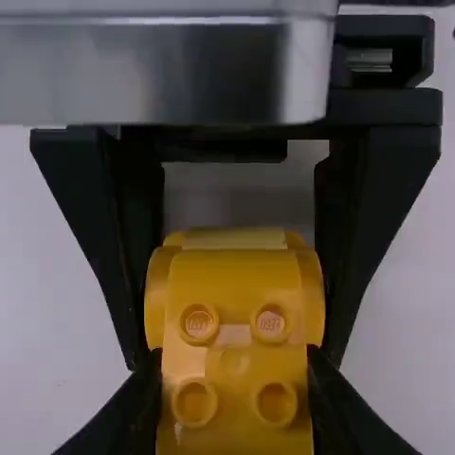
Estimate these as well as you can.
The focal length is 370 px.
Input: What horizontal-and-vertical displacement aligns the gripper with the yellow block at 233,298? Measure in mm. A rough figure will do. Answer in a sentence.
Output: The in-plane displacement between the gripper axis and the yellow block at 233,298 amounts to 1 millimetre left and 23 millimetres up.
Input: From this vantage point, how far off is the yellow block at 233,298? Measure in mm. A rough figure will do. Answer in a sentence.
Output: In this image, the depth of the yellow block at 233,298 is roughly 83 millimetres.
